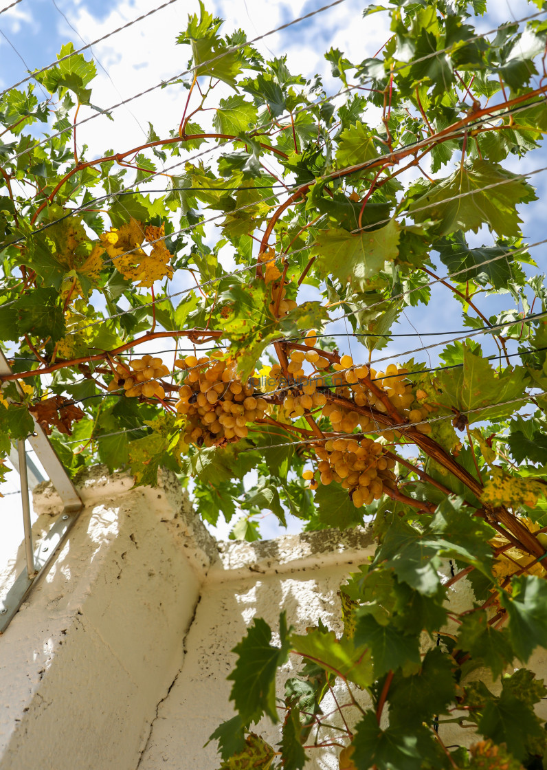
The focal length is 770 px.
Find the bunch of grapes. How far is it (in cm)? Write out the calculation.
Location: (389, 387)
Edge pixels: (335, 364), (429, 414)
Size in pixels = √((429 - 335)² + (414 - 364)²) = 106 px
Real size ≈ 13.8 cm
Distance from the camera = focal length · real size / size in pixels = 770 · 13.8 / 106 = 100.2 cm
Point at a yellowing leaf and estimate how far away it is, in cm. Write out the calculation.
Location: (135, 255)
Edge pixels: (110, 229), (170, 277)
Size in pixels = √((170 - 110)² + (277 - 229)²) = 77 px
Real size ≈ 10.9 cm
Distance from the camera = focal length · real size / size in pixels = 770 · 10.9 / 77 = 109.0 cm
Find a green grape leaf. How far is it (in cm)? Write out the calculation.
Location: (475, 199)
Edge pixels: (409, 209), (532, 193)
Size in pixels = √((532 - 409)² + (209 - 193)²) = 124 px
Real size ≈ 15.0 cm
Distance from the camera = focal length · real size / size in pixels = 770 · 15.0 / 124 = 93.1 cm
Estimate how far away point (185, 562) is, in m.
1.344
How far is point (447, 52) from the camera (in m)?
0.823
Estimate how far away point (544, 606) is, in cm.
76.6
